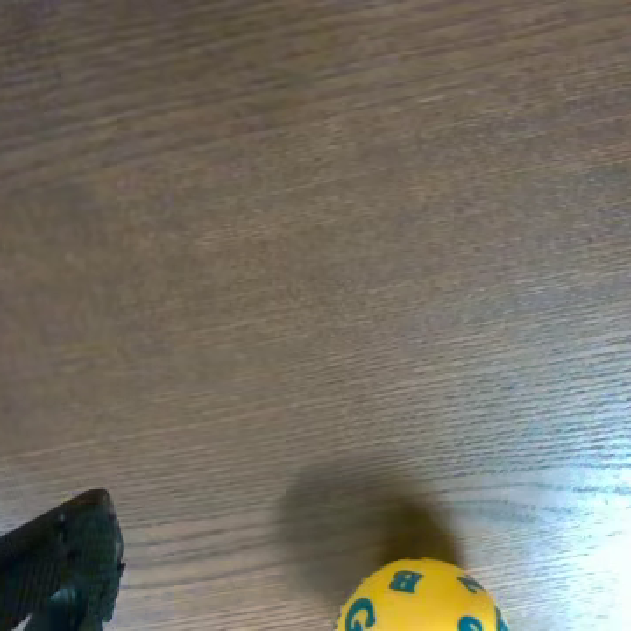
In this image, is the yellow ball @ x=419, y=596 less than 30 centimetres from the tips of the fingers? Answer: yes
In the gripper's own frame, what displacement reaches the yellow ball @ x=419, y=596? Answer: right by 0.9 centimetres / down by 9.7 centimetres / forward by 6.4 centimetres
